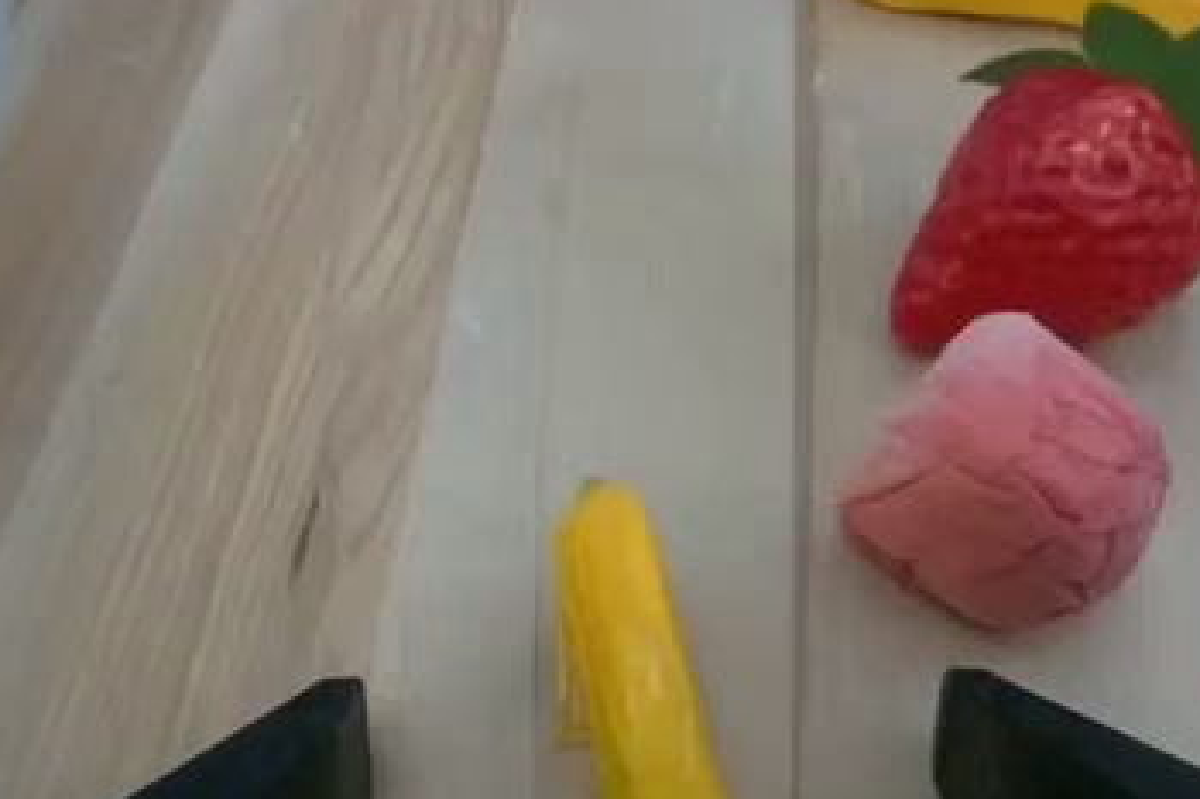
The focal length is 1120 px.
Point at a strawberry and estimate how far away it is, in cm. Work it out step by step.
Pixel: (1133, 132)
Edge pixels: (1091, 8), (1113, 330)
Size in pixels = sqrt((1113 - 1091)^2 + (330 - 8)^2) = 323 px
Real size ≈ 3.5 cm
Depth = focal length * real size / size in pixels = 1120 * 3.5 / 323 = 12.1 cm
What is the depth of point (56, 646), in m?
0.12
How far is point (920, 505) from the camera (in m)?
0.11
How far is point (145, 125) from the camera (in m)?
0.16
